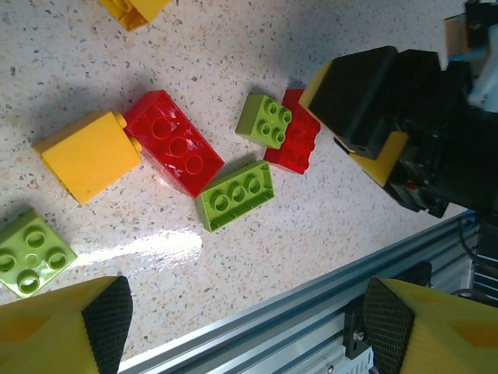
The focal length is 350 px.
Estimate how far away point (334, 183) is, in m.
0.347
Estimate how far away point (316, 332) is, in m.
0.367
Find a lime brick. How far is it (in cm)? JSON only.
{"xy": [246, 188], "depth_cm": 26.3}
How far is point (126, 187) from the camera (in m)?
0.216
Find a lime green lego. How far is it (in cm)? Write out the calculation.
Pixel: (27, 253)
Edges: (3, 230), (47, 282)
Apparent span = √((47 - 3)² + (282 - 230)²) = 68 px
True span ≈ 3.4 cm
Depth = focal length · true span / apparent span = 350 · 3.4 / 68 = 17.5 cm
